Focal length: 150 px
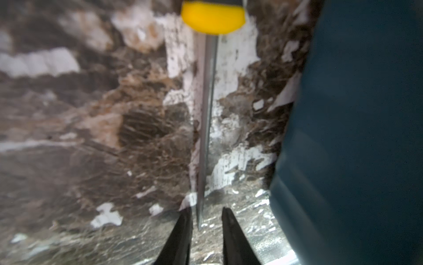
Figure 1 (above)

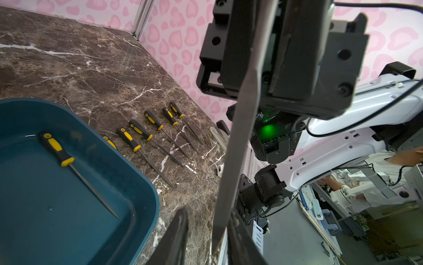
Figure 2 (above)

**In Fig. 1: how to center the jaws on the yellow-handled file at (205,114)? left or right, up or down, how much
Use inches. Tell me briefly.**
I'd say 0.0 inches to the left and 2.6 inches up.

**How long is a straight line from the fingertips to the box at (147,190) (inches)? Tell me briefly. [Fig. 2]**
7.3 inches.

